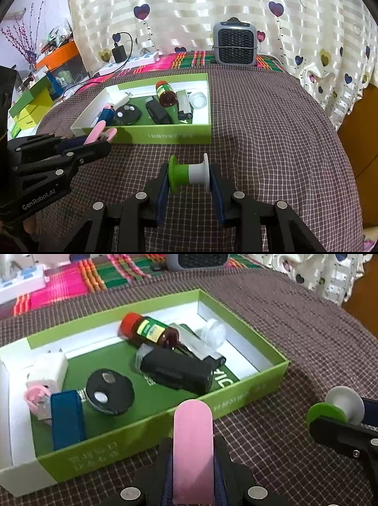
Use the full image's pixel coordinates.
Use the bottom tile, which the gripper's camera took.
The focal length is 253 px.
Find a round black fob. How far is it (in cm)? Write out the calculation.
Position in the image: (109, 391)
Edge pixels: (86, 382), (134, 402)
Size in the image = sqrt((134 - 86)**2 + (402 - 382)**2) = 52 px
Actual size ~ 4.1 cm
Distance from the camera = focal length * actual size / size in the image = 253 * 4.1 / 52 = 19.9 cm
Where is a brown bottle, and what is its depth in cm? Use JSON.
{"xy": [150, 332], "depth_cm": 22.9}
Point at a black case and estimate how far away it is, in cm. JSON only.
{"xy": [176, 369], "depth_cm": 20.4}
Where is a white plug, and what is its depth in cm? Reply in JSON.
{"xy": [49, 369], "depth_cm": 20.1}
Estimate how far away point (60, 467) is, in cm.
13.8
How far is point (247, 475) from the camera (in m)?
0.09
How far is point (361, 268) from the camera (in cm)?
72.3
